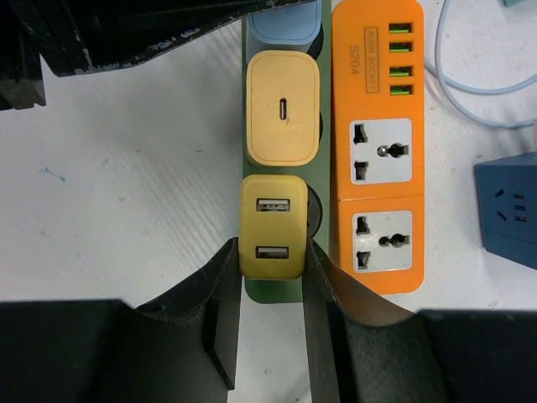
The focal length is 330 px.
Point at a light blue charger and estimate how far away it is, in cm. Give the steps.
Location: (291, 27)
Edges: (246, 36), (320, 24)
Apparent size = √((320 - 246)² + (36 - 24)²) = 75 px
Real size ≈ 2.8 cm
Distance = focal length · real size / apparent size = 330 · 2.8 / 75 = 12.3 cm
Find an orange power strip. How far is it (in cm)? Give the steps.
Location: (377, 34)
Edges: (333, 146), (424, 146)
Apparent size = 424 - 333 = 91 px
Real size ≈ 5.0 cm
Distance = focal length · real size / apparent size = 330 · 5.0 / 91 = 18.1 cm
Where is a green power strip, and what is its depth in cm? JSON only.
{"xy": [314, 171], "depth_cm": 16.7}
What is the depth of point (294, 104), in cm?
12.4
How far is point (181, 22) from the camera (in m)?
0.094
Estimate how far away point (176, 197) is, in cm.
20.2
